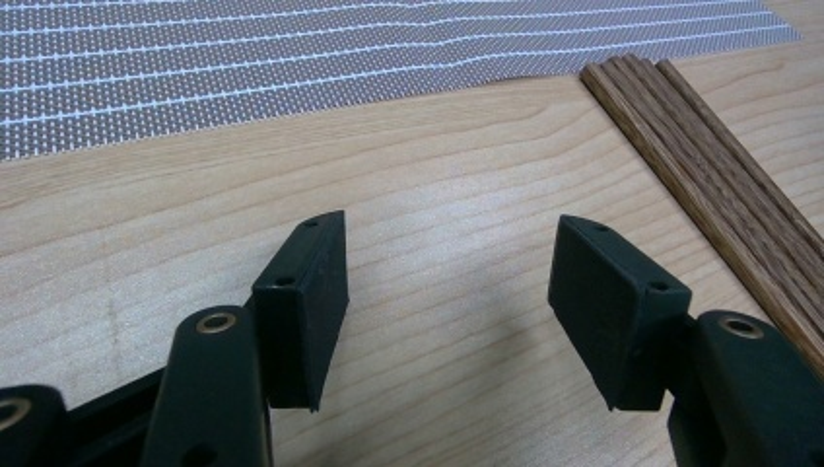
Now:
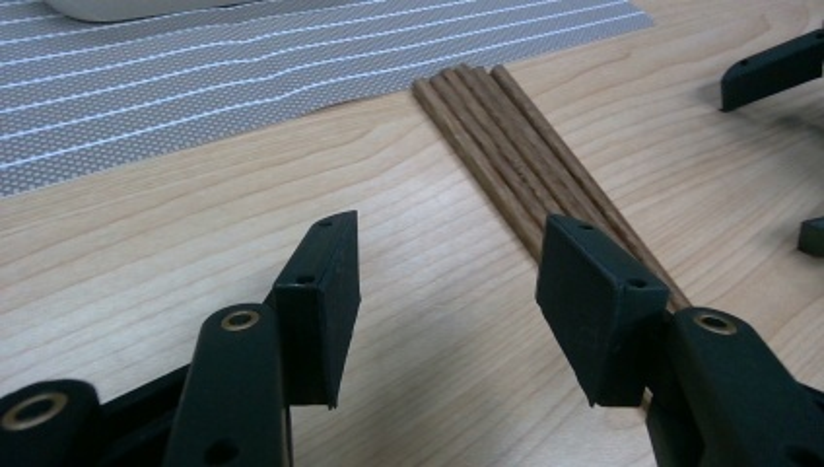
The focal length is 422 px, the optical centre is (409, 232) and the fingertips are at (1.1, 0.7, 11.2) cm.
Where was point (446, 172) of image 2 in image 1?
[623, 160]
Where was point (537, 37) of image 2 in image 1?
[690, 38]
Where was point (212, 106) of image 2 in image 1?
[380, 65]
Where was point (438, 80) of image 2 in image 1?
[609, 67]
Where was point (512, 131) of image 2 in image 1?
[689, 126]
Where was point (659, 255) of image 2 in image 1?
out of view
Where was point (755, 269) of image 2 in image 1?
out of view
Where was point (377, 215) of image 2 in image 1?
[562, 195]
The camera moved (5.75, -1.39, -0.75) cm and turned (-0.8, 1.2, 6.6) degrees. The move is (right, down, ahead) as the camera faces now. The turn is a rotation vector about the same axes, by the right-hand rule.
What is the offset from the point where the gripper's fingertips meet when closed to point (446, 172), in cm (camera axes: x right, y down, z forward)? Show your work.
Match in image 1: (623, 160)
Lens distortion: small
Corrected for the turn = (623, 160) rotated by (0.8, -1.2, -6.6) degrees = (603, 131)
Disparity in x = 603 - 446 = 157 px
Pixels from centre = 603 - 409 = 194 px
Depth = (focal length * move right - pixels from centre * move ahead) / disparity = (422 * 5.75 - 194 * (-0.75)) / 157 = (2426.5 - (-145.5)) / 157 = 2572 / 157 = 16.4 cm
Right of the camera = (x - centre x) * depth / focal length = (446 - 409) * 16.4 / 422 = 1.4 cm
Down from the camera = (y - centre y) * depth / focal length = (172 - 232) * 16.4 / 422 = -2.3 cm
From the fingertips = (right, down, depth) - fingertips = (1.4, -2.3, 16.4) - (1.1, 0.7, 11.2) = (0.3, -3.0, 5.2) cm
Between the fingers? no
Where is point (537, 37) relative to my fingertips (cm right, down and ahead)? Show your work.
Match in image 1: (690, 38)
Lens distortion: small
Corrected for the turn = (690, 38) rotated by (0.8, -1.2, -6.6) degrees = (655, 3)
Disparity in x = 655 - 537 = 118 px
Pixels from centre = 655 - 409 = 246 px
Depth = (focal length * move right - pixels from centre * move ahead) / disparity = (422 * 5.75 - 246 * (-0.75)) / 118 = (2426.5 - (-184.5)) / 118 = 2611 / 118 = 22.1 cm
Right of the camera = (x - centre x) * depth / focal length = (537 - 409) * 22.1 / 422 = 6.7 cm
Down from the camera = (y - centre y) * depth / focal length = (37 - 232) * 22.1 / 422 = -10.2 cm
From the fingertips = (right, down, depth) - fingertips = (6.7, -10.2, 22.1) - (1.1, 0.7, 11.2) = (5.6, -10.9, 10.9) cm
Between the fingers? no
